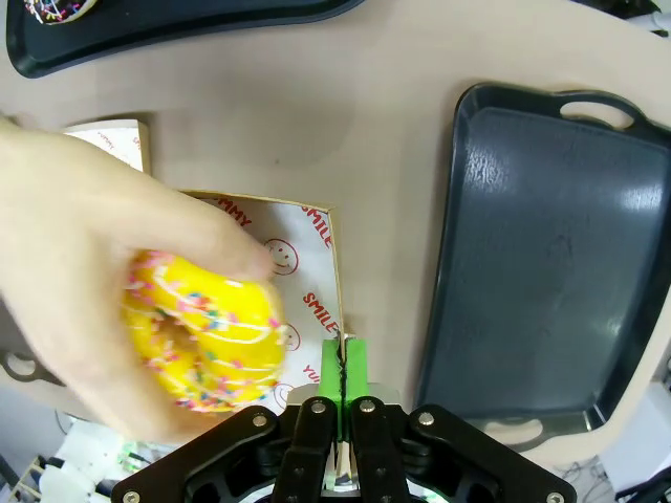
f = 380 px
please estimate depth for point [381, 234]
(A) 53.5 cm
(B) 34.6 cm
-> (B)
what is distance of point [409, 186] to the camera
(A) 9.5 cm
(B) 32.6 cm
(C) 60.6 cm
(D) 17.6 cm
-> (B)
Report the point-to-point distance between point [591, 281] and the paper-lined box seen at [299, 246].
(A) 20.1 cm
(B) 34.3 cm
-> (B)
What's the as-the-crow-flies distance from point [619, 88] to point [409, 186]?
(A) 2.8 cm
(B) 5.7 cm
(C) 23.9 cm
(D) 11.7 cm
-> (C)
